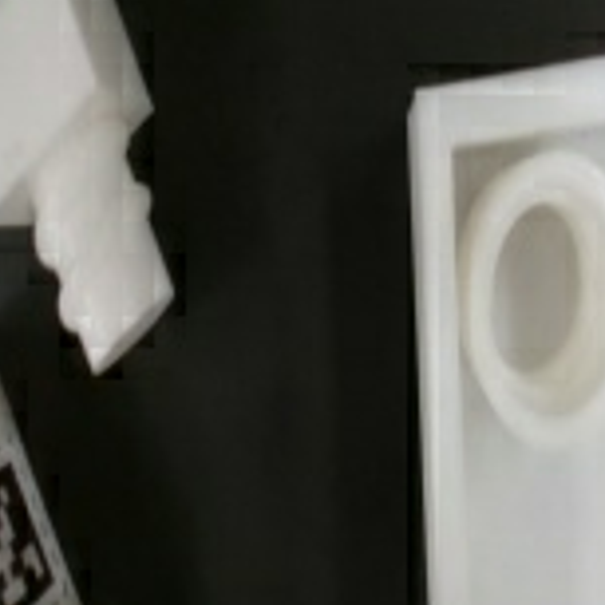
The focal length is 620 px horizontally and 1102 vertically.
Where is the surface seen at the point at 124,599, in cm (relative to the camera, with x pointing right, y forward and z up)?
(-4.5, 16.3, -4.3)

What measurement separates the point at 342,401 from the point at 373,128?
0.038 meters

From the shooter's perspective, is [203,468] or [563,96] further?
[203,468]

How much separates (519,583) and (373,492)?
0.038m

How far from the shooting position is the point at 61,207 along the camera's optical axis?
134mm

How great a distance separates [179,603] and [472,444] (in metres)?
0.077

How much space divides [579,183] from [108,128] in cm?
9.6

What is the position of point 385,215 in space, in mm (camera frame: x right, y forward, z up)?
(20, 151, 12)

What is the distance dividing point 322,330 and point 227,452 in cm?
3.0

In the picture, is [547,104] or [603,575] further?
[603,575]

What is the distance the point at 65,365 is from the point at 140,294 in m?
0.038

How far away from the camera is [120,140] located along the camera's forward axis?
0.140 metres

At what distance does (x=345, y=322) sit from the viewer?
153mm

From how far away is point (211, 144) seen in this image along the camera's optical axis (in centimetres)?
15.6

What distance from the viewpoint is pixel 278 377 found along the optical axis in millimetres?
156

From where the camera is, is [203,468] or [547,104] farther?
[203,468]

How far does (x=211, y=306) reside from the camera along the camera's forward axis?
0.157 meters

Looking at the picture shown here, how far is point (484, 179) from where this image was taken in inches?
5.55

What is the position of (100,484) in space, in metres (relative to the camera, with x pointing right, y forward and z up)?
(-0.051, 0.163, -0.026)

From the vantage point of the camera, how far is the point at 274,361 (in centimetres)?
15.6

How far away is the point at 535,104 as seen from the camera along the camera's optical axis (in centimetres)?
12.1
